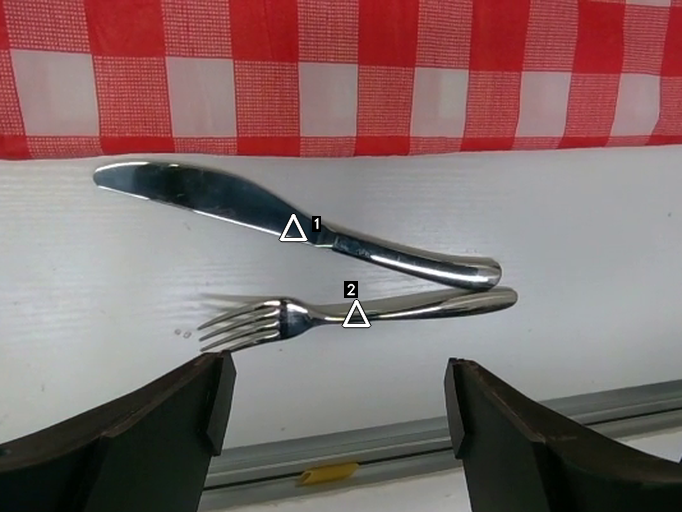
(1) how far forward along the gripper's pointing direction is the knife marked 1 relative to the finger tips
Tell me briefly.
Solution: Roughly 117 millimetres ahead of the tips.
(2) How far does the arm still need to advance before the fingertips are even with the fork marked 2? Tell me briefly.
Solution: About 103 millimetres along the axis.
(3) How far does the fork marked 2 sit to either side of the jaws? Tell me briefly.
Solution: About 6 millimetres to the right.
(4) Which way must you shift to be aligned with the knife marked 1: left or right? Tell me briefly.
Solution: Left, judging by the image.
